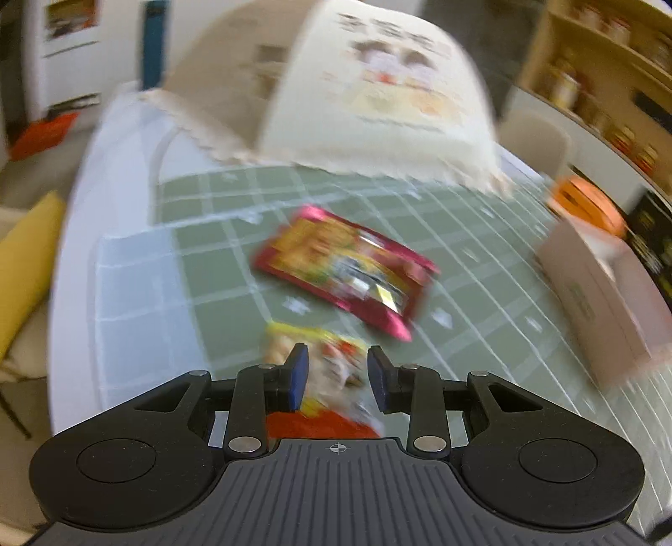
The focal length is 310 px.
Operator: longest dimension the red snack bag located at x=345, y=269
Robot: 13.0 centimeters
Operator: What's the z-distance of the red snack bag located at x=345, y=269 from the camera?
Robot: 22.9 centimeters
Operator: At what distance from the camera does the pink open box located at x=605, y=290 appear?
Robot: 23.0 centimeters
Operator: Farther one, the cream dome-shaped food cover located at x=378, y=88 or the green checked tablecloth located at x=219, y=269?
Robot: the cream dome-shaped food cover
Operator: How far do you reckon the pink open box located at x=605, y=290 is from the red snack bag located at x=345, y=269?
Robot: 26.5 centimeters
